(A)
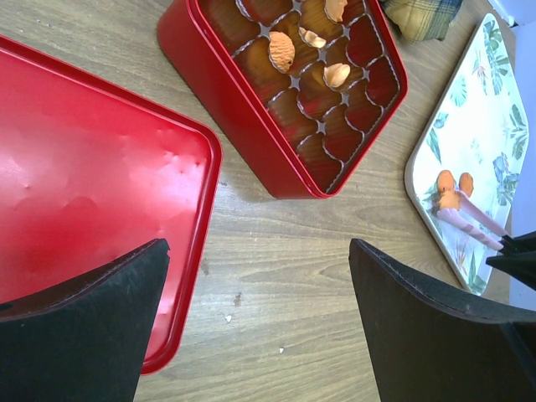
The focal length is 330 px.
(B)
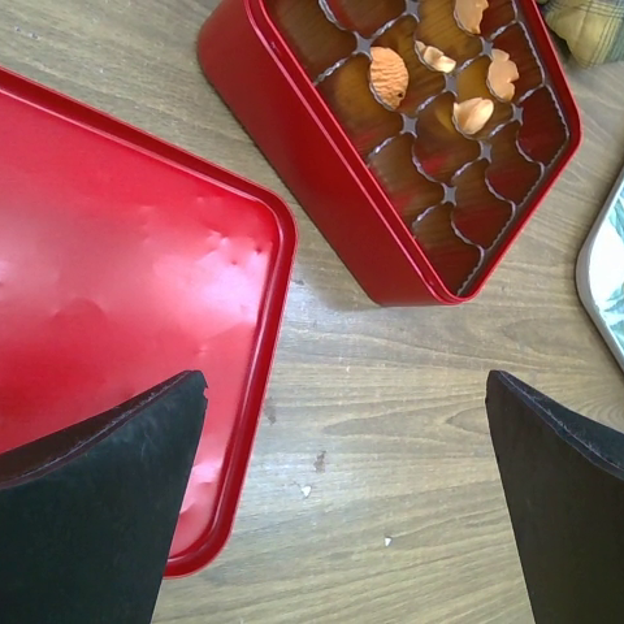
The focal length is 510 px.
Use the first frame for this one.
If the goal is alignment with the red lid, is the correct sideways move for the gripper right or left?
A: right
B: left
B
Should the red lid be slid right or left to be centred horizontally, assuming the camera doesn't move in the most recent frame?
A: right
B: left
A
